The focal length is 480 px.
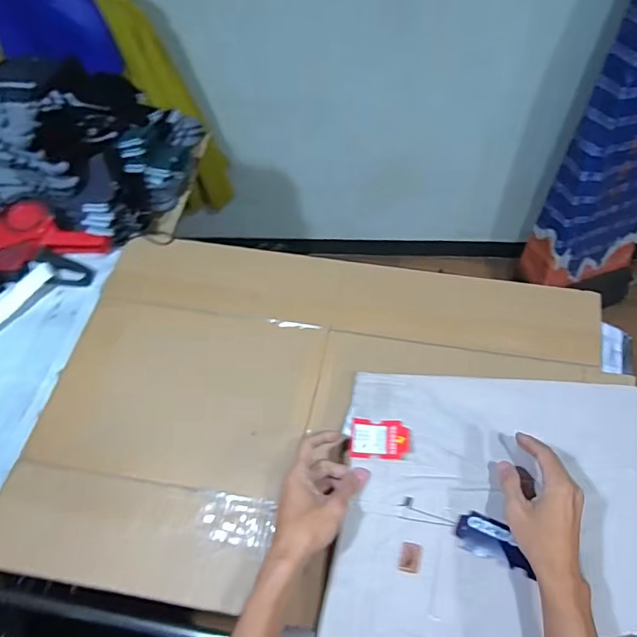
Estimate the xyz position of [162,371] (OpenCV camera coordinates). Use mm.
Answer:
(-212, 82, 720)

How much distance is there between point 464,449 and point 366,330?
9.47 inches

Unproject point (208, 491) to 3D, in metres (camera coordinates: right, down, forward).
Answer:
(-0.133, 0.221, 0.614)

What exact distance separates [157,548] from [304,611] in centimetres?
19.3

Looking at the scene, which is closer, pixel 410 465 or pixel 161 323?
pixel 410 465

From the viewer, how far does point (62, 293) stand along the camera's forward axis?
0.829 meters

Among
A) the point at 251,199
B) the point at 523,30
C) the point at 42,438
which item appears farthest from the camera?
the point at 251,199

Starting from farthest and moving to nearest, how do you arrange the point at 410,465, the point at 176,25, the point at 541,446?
the point at 176,25 → the point at 410,465 → the point at 541,446

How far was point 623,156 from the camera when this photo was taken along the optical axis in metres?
1.293

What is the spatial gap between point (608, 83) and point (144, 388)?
50.55 inches

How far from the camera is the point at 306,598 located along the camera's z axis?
0.532 m

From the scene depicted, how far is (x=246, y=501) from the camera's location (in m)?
0.604

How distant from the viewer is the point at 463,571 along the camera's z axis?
0.506 m

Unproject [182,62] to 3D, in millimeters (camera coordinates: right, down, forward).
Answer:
(-397, -781, 1710)

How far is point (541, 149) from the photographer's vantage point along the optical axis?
161.4 centimetres

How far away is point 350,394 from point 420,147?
4.530 feet

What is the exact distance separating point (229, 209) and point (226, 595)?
1724mm

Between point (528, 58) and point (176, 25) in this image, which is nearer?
point (528, 58)

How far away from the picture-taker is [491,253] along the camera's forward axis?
6.396 feet

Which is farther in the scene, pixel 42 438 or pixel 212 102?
pixel 212 102

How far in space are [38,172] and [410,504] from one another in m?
0.808

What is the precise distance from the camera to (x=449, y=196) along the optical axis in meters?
1.866

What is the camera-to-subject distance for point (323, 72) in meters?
1.657
